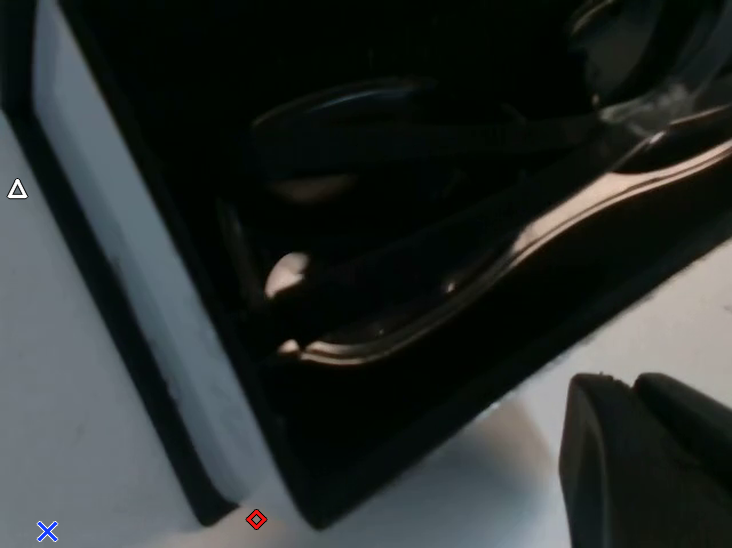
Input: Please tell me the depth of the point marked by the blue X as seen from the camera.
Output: From the lens, the point marked by the blue X is about 4.9 inches away.
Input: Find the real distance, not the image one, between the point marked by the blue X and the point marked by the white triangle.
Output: The segment joining the point marked by the blue X and the point marked by the white triangle has a length of 2.5 inches.
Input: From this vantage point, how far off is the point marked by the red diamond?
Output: Relative to the camera, the point marked by the red diamond sits at a depth of 5.3 inches.
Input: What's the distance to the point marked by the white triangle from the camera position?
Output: The camera depth at the point marked by the white triangle is 5.2 inches.
